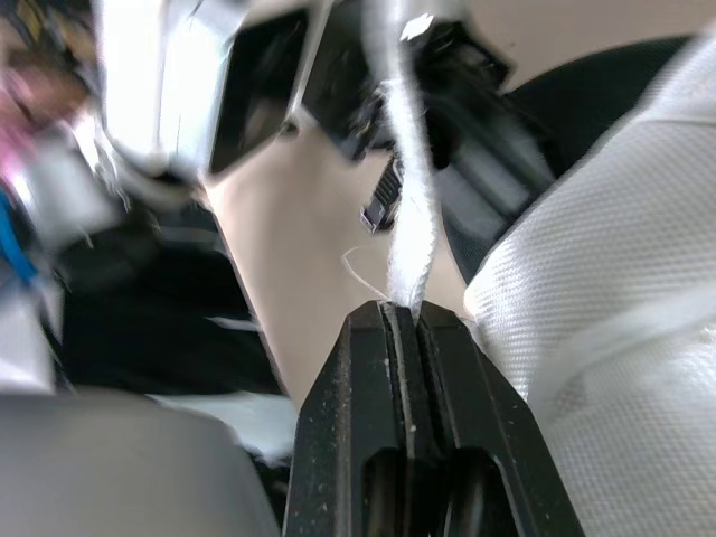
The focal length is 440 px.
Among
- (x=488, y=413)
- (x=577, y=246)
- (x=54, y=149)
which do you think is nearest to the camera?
(x=488, y=413)

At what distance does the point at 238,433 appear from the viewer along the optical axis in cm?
29.3

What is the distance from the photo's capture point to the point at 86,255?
235 millimetres

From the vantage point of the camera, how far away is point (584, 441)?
7.7 centimetres

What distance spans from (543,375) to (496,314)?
0.02 metres

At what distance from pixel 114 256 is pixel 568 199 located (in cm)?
23.6

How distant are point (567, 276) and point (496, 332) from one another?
0.02 m

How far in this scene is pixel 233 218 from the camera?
0.32 m

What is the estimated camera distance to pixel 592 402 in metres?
0.08

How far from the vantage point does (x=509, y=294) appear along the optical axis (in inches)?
3.84

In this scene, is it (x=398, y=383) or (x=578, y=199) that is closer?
(x=398, y=383)

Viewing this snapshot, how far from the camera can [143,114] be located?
106 mm

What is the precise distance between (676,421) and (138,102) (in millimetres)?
128

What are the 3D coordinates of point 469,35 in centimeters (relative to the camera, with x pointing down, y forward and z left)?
(-6.6, 12.2, -3.1)

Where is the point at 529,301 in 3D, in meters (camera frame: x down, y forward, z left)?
(0.006, 0.092, -0.036)

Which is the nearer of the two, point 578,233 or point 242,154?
point 578,233

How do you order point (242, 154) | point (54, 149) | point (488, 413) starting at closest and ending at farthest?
point (488, 413) → point (242, 154) → point (54, 149)

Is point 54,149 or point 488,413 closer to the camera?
point 488,413

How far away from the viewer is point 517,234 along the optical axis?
0.10 meters

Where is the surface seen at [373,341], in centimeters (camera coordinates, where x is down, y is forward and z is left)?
(1.2, 7.2, -0.2)

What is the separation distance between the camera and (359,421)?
5.9 centimetres

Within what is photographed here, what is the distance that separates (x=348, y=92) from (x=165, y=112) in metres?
0.05

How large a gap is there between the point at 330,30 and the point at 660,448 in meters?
0.13
